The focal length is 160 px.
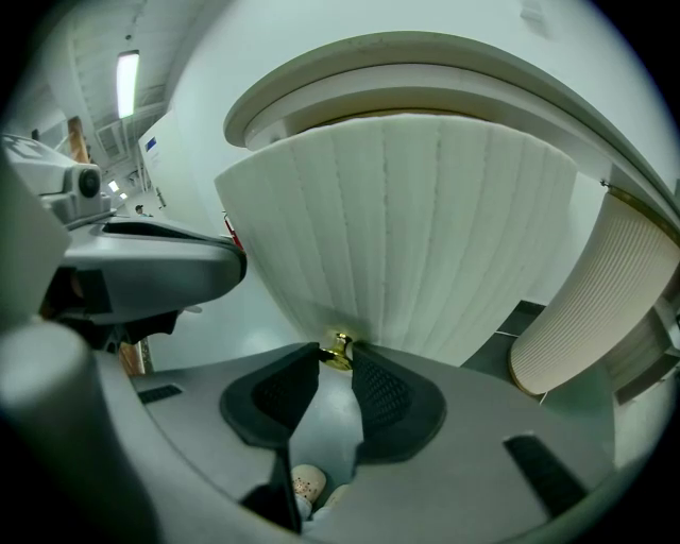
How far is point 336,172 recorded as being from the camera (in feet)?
0.176

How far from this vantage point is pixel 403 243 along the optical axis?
0.064 metres

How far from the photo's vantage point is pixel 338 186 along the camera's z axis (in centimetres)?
5.7

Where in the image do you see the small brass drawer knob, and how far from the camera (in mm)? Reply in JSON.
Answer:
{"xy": [338, 347], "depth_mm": 105}

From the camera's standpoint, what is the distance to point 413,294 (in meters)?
0.081

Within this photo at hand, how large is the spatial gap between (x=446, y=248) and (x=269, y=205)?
0.083 metres

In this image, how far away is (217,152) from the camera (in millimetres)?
1042

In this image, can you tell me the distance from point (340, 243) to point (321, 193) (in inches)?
0.91

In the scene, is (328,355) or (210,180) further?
(210,180)

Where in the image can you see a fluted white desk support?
(595, 309)

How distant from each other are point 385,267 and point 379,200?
0.031 m

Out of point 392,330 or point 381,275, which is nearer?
point 381,275

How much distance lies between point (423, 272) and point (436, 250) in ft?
0.043

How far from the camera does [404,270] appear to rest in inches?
2.86

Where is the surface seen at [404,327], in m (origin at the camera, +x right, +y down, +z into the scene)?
(0.042, 0.039, 0.097)

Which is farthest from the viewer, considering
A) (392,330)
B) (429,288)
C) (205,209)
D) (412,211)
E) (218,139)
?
(205,209)

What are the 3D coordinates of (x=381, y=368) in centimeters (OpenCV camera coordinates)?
(2.2, 5.2, 7.4)

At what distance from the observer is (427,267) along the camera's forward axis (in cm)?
6.9

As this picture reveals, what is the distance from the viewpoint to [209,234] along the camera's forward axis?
2.104 meters
